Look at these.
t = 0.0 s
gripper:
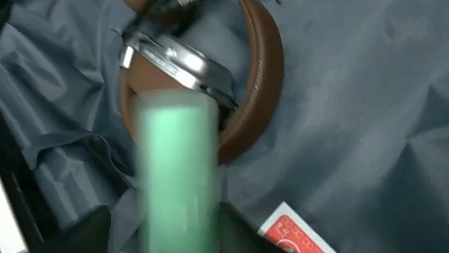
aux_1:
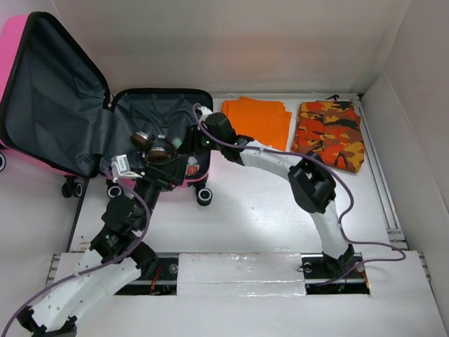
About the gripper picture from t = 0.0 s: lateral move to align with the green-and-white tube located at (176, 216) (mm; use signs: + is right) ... 5
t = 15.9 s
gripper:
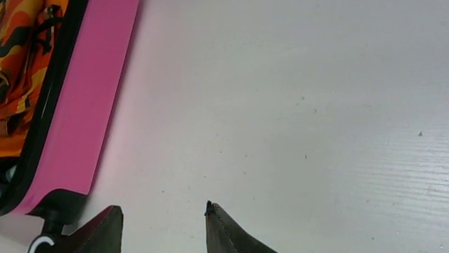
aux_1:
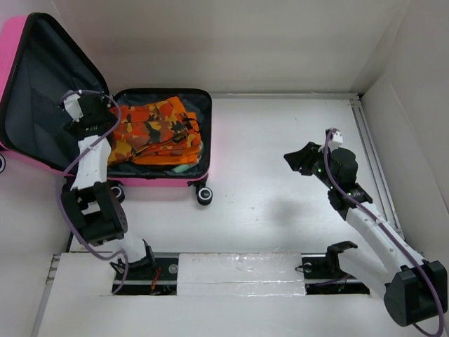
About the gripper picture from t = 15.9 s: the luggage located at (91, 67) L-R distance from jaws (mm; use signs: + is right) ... -98
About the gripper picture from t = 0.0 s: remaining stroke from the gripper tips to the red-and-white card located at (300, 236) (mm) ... 28
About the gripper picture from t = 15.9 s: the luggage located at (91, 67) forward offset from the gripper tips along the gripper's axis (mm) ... 287
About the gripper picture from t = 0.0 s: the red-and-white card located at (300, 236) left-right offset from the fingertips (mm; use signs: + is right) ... 86
